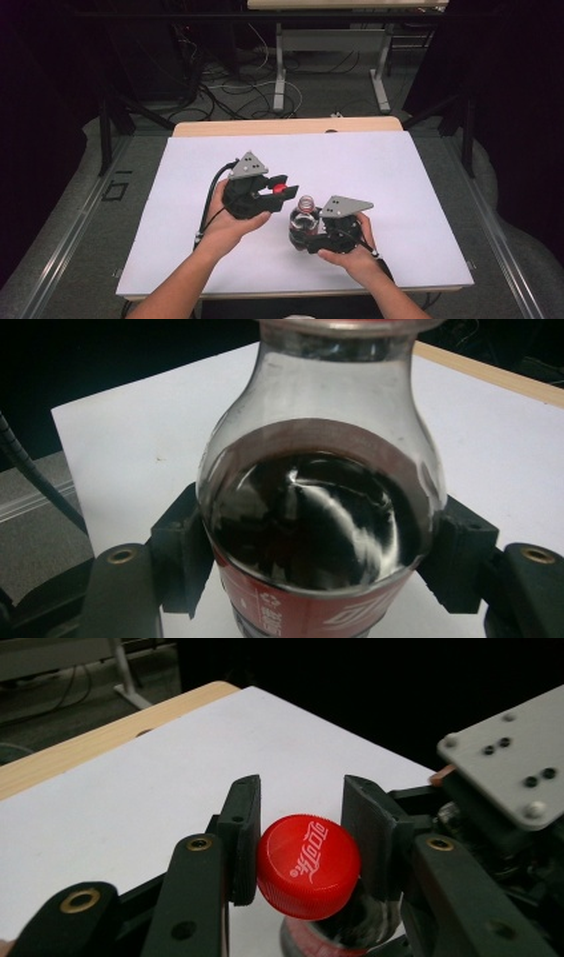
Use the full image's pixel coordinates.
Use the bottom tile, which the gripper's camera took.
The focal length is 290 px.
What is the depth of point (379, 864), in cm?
8.3
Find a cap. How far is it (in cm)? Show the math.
Position in the image: (307, 864)
Opposite edges: (289, 916), (322, 817)
Size in pixels = sqrt((322 - 289)^2 + (916 - 817)^2) = 104 px
True size ≈ 3.1 cm
Depth = focal length * true size / size in pixels = 290 * 3.1 / 104 = 8.6 cm
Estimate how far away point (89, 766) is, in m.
0.407
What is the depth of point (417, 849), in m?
0.072
